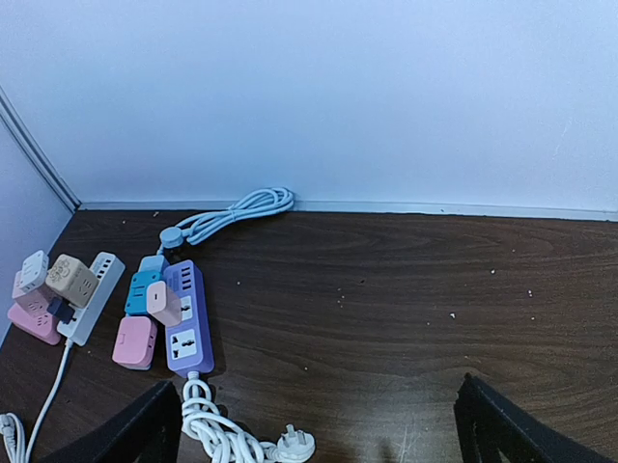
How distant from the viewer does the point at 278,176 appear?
1.665ft

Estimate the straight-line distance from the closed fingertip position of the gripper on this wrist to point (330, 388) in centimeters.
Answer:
26.4

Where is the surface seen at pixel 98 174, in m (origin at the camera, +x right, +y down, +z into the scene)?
(-0.455, -0.117, 0.582)

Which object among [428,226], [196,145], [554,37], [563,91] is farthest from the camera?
[196,145]

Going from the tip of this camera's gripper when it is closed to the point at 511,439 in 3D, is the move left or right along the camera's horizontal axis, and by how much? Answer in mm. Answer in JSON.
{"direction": "right", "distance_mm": 48}

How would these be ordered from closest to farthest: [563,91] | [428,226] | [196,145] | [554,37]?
[554,37], [563,91], [428,226], [196,145]

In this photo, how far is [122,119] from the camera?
46.5 cm

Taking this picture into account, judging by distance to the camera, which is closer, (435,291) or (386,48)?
(386,48)

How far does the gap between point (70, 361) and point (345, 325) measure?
0.425m

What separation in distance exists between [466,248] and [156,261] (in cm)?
44.3

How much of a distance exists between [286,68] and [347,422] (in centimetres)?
41.0

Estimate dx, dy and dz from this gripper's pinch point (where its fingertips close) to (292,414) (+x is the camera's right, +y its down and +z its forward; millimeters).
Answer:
(-25, 145, 222)

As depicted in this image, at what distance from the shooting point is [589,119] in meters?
0.313

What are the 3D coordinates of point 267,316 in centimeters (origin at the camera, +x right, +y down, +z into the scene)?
(-5.7, 10.9, 39.8)

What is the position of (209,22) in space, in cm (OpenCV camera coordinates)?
(-12.8, -25.2, 33.1)

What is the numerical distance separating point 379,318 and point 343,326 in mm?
43

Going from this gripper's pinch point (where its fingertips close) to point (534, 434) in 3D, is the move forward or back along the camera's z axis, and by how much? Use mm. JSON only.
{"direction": "back", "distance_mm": 37}

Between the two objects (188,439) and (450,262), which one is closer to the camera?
(188,439)

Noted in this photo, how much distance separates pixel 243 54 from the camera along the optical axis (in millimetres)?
361

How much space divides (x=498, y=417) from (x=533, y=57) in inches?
15.36

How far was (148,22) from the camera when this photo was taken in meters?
0.333

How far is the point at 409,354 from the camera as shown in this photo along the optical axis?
0.337 m

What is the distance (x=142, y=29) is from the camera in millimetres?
341

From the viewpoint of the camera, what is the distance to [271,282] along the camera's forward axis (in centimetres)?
43.0

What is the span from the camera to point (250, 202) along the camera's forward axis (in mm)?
515

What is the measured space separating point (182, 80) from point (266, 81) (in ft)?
0.410

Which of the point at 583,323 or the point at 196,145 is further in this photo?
the point at 196,145
